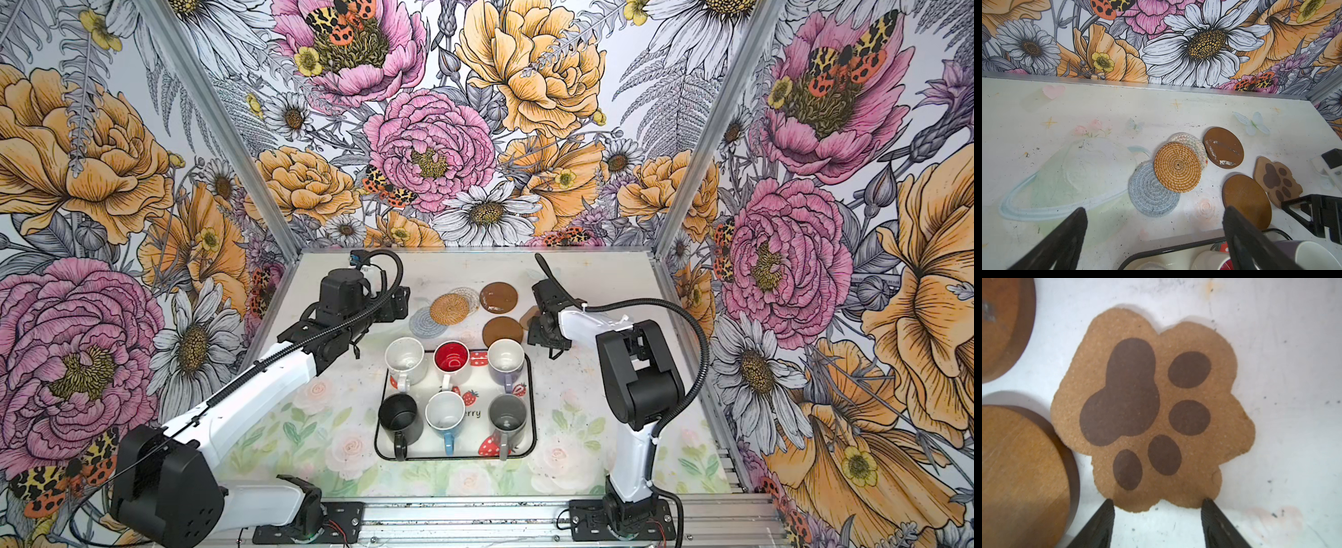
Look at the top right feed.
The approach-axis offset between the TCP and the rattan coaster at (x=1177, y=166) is 20.7 cm.
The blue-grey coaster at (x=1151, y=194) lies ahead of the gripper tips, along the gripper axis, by 15.8 cm.
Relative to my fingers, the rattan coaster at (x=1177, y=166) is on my right.
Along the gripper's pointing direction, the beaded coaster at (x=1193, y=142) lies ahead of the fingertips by 27.2 cm.
